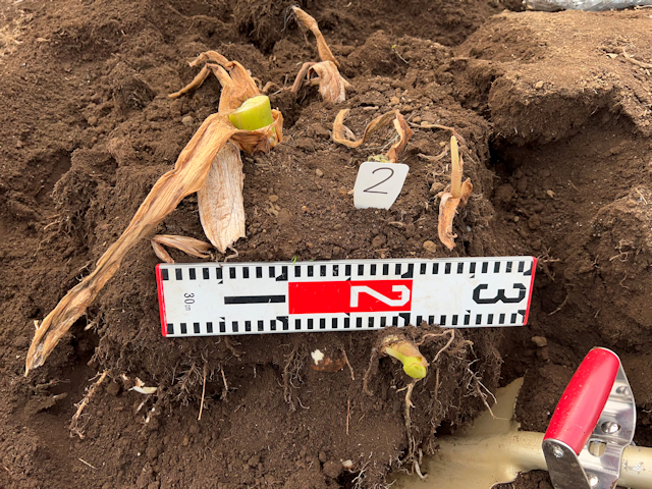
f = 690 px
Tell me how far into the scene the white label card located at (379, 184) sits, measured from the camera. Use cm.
55.6

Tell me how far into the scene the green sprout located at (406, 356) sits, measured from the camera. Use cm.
52.9

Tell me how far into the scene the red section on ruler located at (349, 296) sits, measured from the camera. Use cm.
56.5

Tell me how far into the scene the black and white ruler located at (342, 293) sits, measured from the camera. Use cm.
56.4

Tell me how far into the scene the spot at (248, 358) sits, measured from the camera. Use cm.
58.5

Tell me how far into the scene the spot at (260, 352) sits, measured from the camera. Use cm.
58.5

